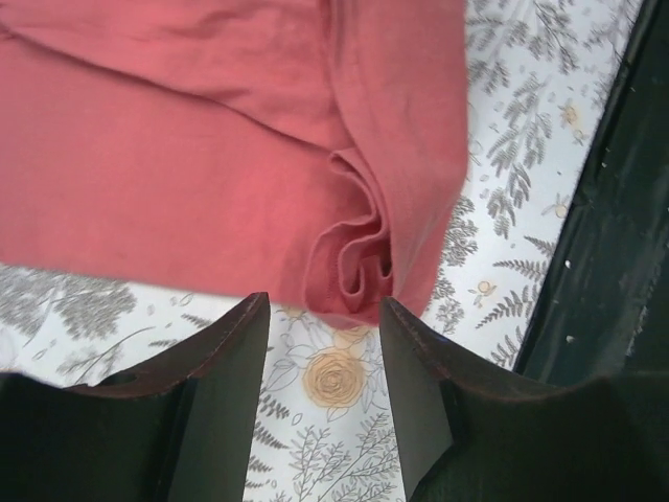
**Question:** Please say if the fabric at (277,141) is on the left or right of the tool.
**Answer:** left

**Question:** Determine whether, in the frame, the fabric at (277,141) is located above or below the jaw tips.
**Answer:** above

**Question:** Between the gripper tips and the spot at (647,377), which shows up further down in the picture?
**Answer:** the spot at (647,377)

